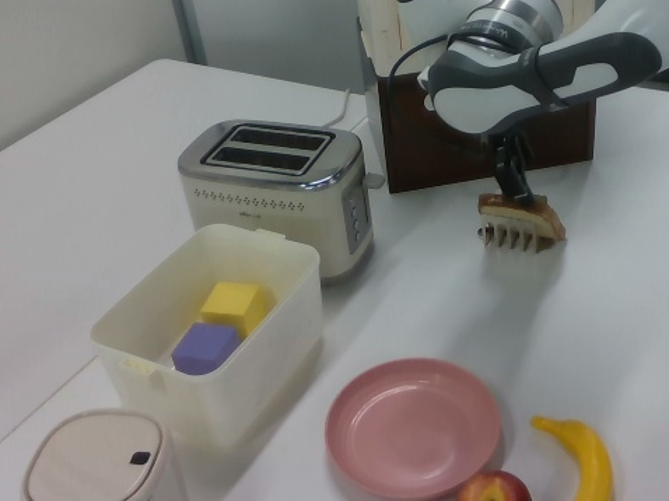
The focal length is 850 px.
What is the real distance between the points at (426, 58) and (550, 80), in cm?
21.9
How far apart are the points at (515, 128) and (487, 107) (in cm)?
21.2
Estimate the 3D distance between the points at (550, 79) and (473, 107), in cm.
9.3
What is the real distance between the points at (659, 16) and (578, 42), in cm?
7.5
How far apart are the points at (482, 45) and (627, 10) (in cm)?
17.1
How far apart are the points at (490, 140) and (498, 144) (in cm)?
1.2
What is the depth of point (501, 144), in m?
1.06
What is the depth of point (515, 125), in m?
1.05
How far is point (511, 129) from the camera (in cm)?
104.9
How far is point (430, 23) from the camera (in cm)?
93.1
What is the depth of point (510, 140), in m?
1.07
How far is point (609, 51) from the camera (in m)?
0.74
